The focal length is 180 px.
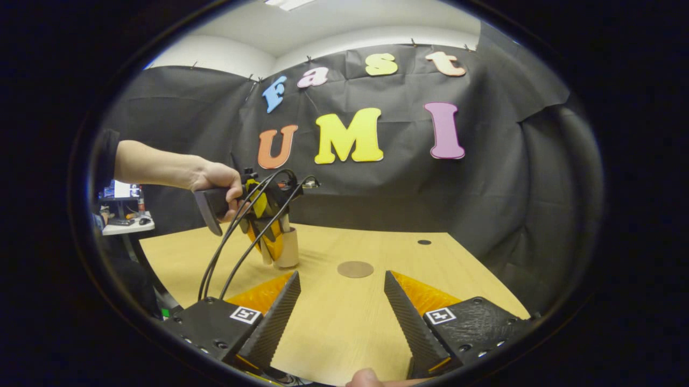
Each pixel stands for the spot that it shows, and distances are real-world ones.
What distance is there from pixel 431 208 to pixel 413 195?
101 mm

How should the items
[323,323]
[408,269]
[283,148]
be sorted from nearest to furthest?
[323,323]
[408,269]
[283,148]

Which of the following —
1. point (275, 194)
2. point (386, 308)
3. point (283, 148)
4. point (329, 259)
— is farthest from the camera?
point (283, 148)

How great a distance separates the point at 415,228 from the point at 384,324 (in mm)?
563

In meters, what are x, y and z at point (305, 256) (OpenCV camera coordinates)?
(-0.125, 0.201, 0.491)

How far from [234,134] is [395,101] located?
1.28 m

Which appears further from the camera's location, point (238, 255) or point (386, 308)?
point (238, 255)

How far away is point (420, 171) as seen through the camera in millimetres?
655

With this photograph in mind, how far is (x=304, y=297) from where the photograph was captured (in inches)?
11.16

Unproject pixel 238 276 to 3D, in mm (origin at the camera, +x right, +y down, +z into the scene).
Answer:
(-275, 225, 331)

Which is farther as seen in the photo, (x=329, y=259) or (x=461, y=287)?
(x=329, y=259)

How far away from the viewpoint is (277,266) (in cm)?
40.2

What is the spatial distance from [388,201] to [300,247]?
419mm

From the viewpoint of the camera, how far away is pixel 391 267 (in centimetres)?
41.1

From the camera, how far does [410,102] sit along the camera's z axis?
0.65 meters

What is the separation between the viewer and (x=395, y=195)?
71.3 cm

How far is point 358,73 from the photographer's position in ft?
2.56

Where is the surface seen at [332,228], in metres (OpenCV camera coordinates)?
(-0.067, 0.165, 0.811)

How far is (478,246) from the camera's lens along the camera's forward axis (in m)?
0.56

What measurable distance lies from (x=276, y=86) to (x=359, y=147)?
1013 millimetres

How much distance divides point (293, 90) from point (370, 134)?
0.77 meters

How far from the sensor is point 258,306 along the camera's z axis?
8.1 cm

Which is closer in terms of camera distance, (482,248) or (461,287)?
(461,287)
